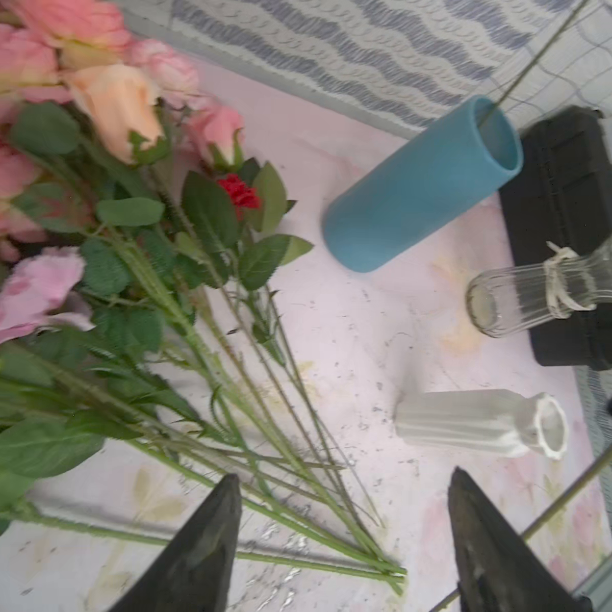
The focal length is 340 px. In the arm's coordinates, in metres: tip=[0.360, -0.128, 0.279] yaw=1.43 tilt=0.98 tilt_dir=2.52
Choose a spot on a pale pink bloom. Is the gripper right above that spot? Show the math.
Pale pink bloom: at (34, 294)
Spot straight below the gripper: (180, 454)
Offset right in the picture ~ -0.104 m
Offset up in the picture ~ 0.082 m
Picture right, in the arm's axes = (cos(yaw), sin(yaw)) = (cos(1.43), sin(1.43)) = (0.140, 0.990)
Picture up, in the arm's axes = (-sin(yaw), cos(yaw)) = (-0.990, 0.140)
Move = offset right * picture right + offset up * picture up = -0.104 * (0.140, 0.990) + 0.082 * (-0.990, 0.140) = (-0.096, -0.091) m
Goal = tip + move = (0.360, -0.128) + (-0.096, -0.091) = (0.264, -0.219) m
Length of the move = sqrt((-0.096)**2 + (-0.091)**2) = 0.132 m
Lined up (within 0.02 m)? 0.132 >= 0.02, so no
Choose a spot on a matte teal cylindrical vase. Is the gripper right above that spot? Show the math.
Matte teal cylindrical vase: at (459, 160)
Spot straight below the gripper: (180, 454)
Offset right in the picture ~ 0.142 m
Offset up in the picture ~ 0.208 m
Picture right, in the arm's axes = (cos(yaw), sin(yaw)) = (cos(1.43), sin(1.43)) = (0.140, 0.990)
Picture up, in the arm's axes = (-sin(yaw), cos(yaw)) = (-0.990, 0.140)
Move = offset right * picture right + offset up * picture up = 0.142 * (0.140, 0.990) + 0.208 * (-0.990, 0.140) = (-0.186, 0.170) m
Goal = tip + move = (0.360, -0.128) + (-0.186, 0.170) = (0.174, 0.042) m
Length of the move = sqrt((-0.186)**2 + 0.170**2) = 0.252 m
Lined up (within 0.02 m)? 0.252 >= 0.02, so no
